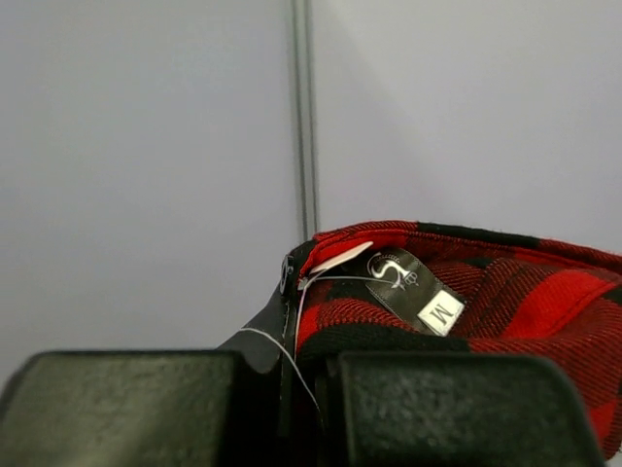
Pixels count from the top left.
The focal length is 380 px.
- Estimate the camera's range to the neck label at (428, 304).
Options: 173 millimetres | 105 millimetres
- 105 millimetres
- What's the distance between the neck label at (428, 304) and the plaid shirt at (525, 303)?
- 24 millimetres.
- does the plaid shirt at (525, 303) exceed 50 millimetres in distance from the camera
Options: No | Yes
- Yes
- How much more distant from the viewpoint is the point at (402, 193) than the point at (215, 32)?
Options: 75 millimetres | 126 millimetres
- 126 millimetres
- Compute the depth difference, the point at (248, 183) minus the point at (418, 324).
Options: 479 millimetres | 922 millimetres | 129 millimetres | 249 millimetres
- 479 millimetres
